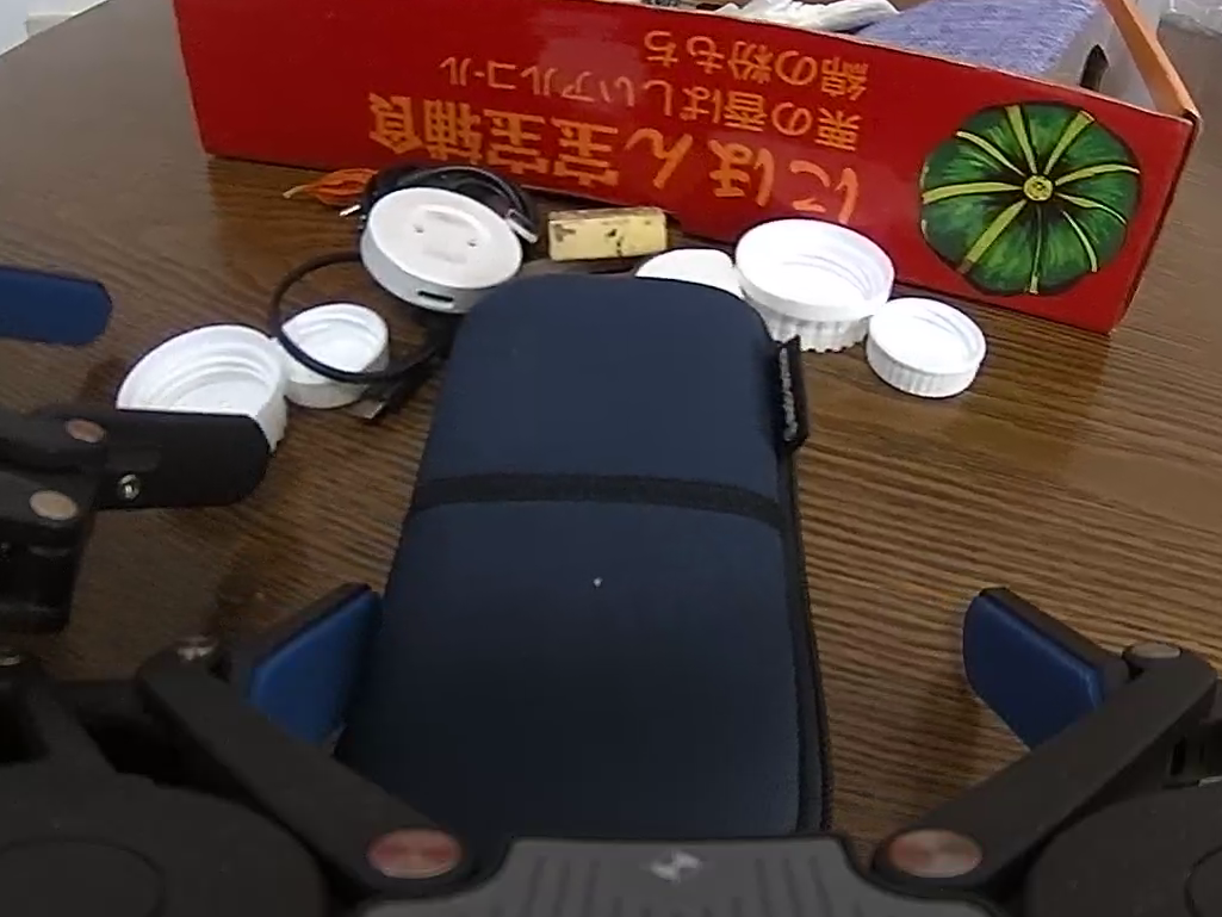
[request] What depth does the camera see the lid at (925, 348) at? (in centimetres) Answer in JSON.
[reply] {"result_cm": 21.6}
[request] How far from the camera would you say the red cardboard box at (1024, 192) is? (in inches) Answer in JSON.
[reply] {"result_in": 8.6}
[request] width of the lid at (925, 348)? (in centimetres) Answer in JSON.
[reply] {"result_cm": 3.0}
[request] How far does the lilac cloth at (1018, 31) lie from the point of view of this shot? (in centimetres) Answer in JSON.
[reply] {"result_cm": 25.0}
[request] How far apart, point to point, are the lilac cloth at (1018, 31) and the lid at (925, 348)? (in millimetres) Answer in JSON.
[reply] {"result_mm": 117}
